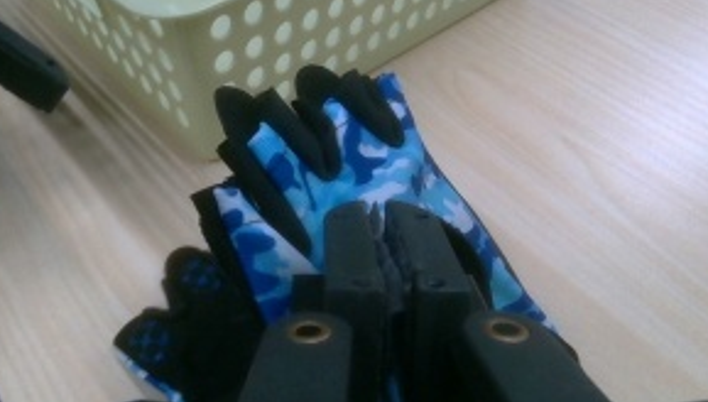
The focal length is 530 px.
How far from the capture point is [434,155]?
0.834 feet

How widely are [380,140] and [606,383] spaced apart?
132 mm

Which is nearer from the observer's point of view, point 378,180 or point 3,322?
point 378,180

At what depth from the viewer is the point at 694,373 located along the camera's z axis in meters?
0.198

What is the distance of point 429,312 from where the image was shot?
0.251ft

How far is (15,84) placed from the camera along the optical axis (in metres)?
0.207

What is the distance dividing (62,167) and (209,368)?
12.5 centimetres

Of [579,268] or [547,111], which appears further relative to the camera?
[547,111]

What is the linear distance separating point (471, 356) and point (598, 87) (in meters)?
0.268

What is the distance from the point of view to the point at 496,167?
25.2cm

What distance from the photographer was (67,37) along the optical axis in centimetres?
28.3

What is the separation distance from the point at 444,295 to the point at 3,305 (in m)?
0.183

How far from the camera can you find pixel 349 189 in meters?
0.123

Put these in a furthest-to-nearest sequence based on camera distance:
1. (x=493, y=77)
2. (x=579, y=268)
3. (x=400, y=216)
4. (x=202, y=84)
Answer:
(x=493, y=77), (x=579, y=268), (x=202, y=84), (x=400, y=216)

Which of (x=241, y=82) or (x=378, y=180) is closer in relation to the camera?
(x=378, y=180)

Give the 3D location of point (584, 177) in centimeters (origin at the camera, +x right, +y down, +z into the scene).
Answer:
(10.7, -1.1, 25.3)

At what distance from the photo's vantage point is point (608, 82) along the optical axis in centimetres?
29.8

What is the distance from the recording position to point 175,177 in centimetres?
23.2

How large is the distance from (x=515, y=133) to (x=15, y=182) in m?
0.232

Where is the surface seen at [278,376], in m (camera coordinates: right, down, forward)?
(-0.009, 0.021, 0.062)

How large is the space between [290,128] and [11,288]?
0.464 feet

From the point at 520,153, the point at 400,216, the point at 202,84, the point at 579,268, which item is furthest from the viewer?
the point at 520,153

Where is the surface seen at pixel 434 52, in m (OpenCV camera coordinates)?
(0.045, -0.083, 0.302)
